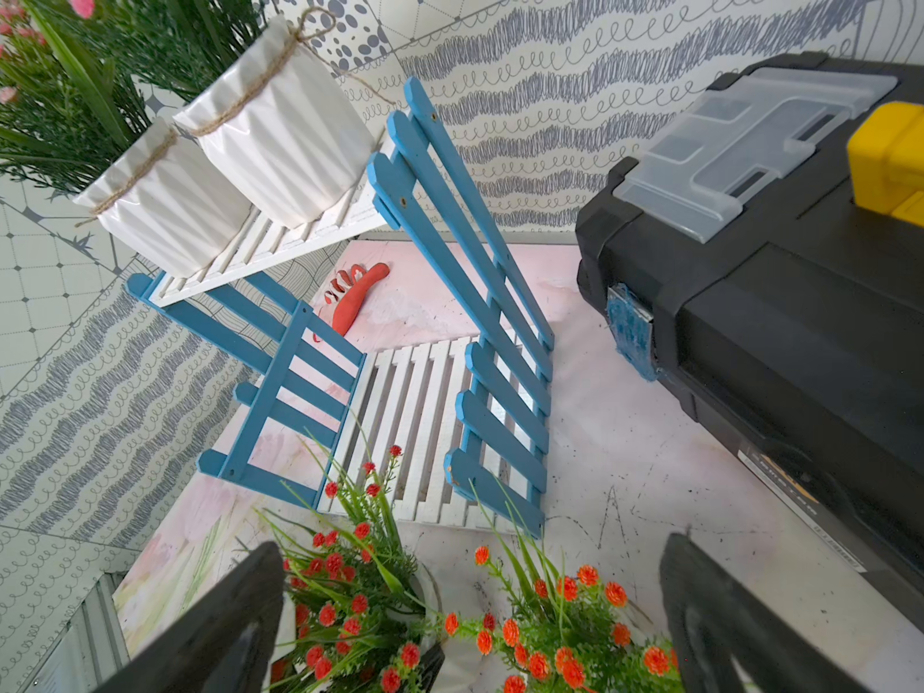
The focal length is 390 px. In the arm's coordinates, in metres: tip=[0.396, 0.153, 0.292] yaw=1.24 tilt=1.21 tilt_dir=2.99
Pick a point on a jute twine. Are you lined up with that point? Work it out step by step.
Jute twine: pixel (300, 39)
Spot straight below the gripper: (595, 630)
Gap right in the picture ~ -0.070 m
Gap up in the picture ~ 0.244 m
Picture right, in the arm's axes = (cos(yaw), sin(yaw)) = (cos(1.24), sin(1.24)) = (0.325, 0.946)
Picture up, in the arm's axes = (-sin(yaw), cos(yaw)) = (-0.946, 0.325)
Move = gap right * picture right + gap up * picture up = -0.070 * (0.325, 0.946) + 0.244 * (-0.946, 0.325) = (-0.254, 0.013) m
New position = tip + move = (0.396, 0.153) + (-0.254, 0.013) = (0.142, 0.166) m
Length of the move = sqrt((-0.254)**2 + 0.013**2) = 0.254 m
Lined up (within 0.02 m)? 0.254 >= 0.02, so no
